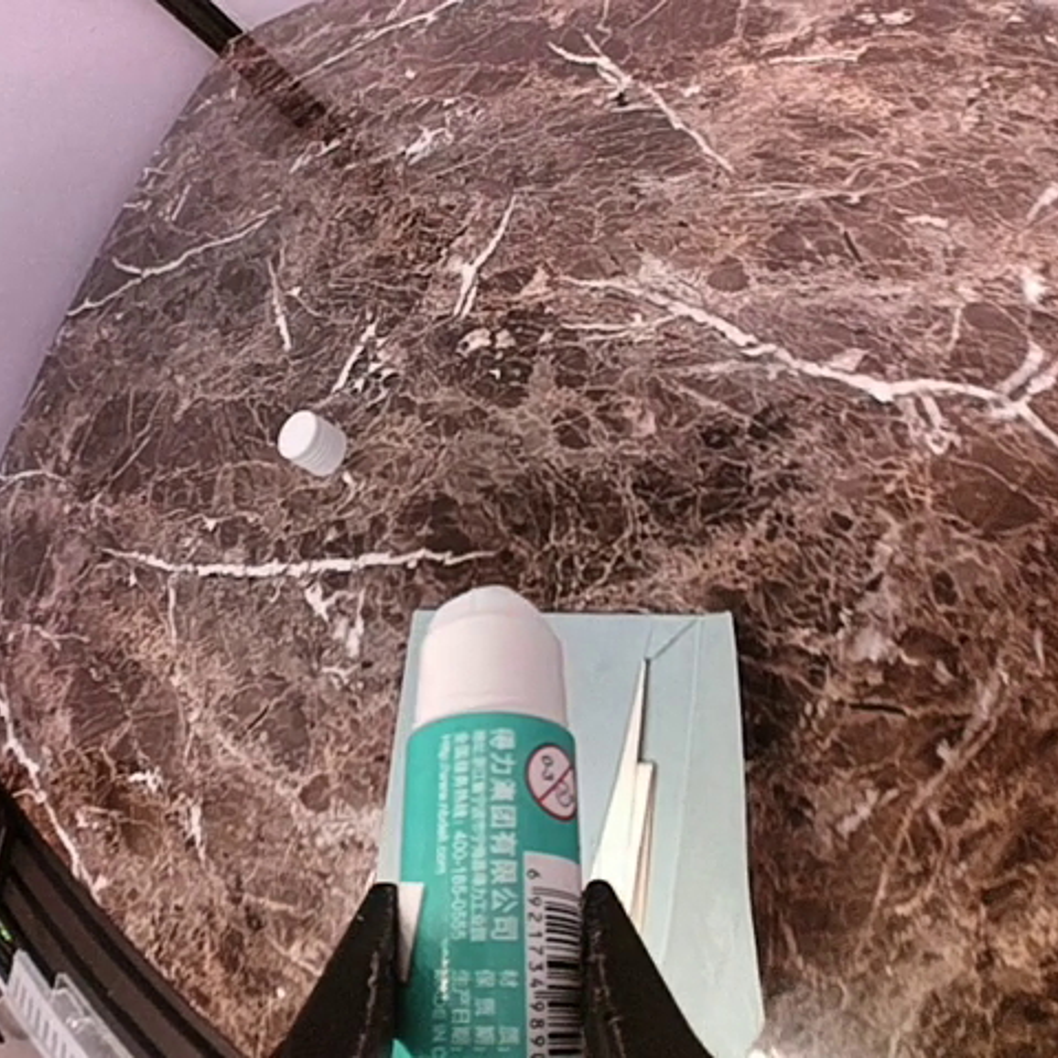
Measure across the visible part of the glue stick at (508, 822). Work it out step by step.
Actual size: about 2.1 cm
Opposite edges: (404, 822), (576, 822)
Size in pixels = 576 - 404 = 172 px
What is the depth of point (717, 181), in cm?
28.1
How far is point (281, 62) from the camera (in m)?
0.554
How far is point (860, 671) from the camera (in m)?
0.201
